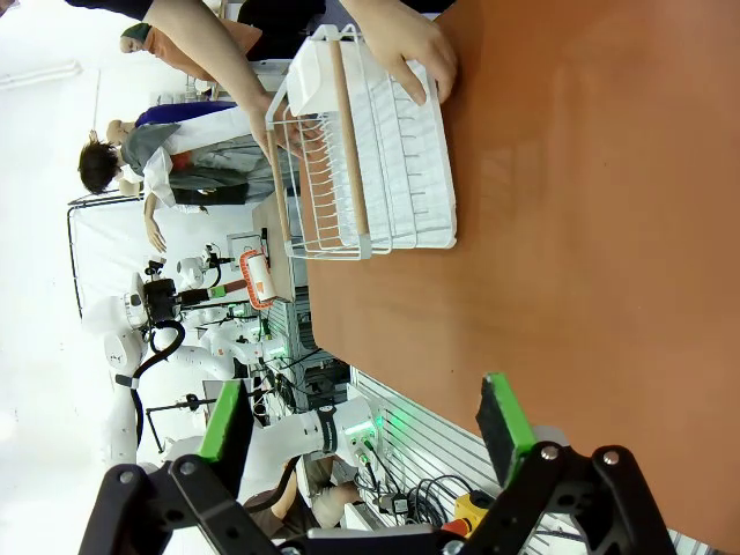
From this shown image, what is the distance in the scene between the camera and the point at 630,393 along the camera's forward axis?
32.4cm

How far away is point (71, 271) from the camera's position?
2871mm

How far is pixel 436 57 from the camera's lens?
0.451 m

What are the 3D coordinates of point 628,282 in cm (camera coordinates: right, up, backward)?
(22.7, 0.3, -32.1)

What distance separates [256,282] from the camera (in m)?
0.921

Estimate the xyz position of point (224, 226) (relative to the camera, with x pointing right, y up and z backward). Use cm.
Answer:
(-123.3, 50.4, -337.2)

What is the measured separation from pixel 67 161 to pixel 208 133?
7.620 ft

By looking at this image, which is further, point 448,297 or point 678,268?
point 448,297

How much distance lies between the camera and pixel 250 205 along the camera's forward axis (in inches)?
135.15

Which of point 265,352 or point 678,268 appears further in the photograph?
point 265,352

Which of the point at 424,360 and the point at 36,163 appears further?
the point at 36,163

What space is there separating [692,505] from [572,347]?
0.204 metres

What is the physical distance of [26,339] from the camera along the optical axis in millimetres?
2691

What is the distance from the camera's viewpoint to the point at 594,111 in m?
0.326

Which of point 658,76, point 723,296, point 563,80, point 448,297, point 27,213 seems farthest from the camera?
point 27,213

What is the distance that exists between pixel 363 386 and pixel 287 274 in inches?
44.96

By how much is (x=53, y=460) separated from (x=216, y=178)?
3166 millimetres

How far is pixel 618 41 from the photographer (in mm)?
281

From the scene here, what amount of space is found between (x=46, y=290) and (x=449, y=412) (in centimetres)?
358.0

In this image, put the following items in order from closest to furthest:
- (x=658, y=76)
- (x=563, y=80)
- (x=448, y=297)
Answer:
(x=658, y=76)
(x=563, y=80)
(x=448, y=297)

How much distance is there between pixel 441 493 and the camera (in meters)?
0.831

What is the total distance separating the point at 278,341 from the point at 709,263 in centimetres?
234.2

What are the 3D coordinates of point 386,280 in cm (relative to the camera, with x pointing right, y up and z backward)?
(2.9, 1.0, -76.7)
